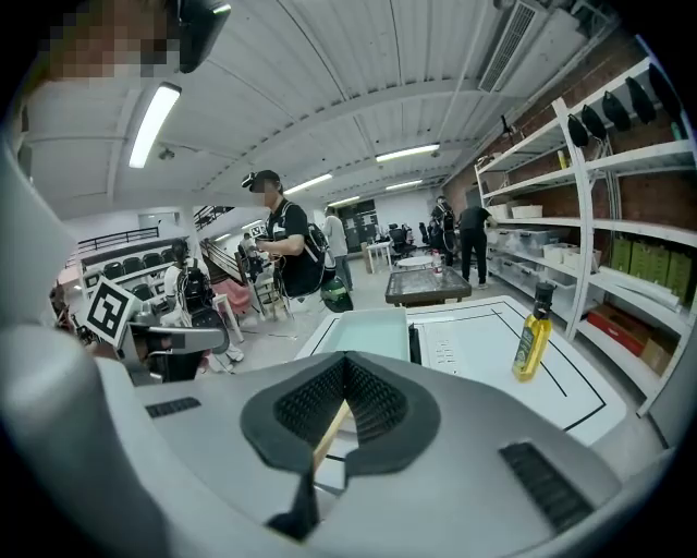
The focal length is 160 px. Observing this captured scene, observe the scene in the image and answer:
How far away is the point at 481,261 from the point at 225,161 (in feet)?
14.642

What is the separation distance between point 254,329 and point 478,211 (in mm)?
4047

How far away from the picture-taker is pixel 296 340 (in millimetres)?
2040

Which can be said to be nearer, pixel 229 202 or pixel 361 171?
pixel 229 202

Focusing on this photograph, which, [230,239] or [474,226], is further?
[230,239]

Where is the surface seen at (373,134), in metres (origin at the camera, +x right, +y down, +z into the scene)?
(0.439, -2.543, 2.458)

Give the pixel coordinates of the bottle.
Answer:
(530, 331)

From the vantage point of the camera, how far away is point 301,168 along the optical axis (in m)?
3.275

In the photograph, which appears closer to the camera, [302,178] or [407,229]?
[302,178]

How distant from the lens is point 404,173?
4572 mm

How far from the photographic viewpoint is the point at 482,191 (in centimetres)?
221.5

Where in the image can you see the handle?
[321, 432]

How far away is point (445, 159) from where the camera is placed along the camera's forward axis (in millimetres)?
3677

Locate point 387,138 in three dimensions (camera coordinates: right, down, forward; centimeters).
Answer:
(75.1, -265.4, 265.8)

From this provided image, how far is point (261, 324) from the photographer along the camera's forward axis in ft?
8.947

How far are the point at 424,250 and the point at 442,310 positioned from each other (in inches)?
208.01

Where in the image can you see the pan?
(368, 334)

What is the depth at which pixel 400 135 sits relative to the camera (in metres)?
2.557

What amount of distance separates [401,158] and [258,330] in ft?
16.011

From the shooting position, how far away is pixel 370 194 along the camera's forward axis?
4.946 meters
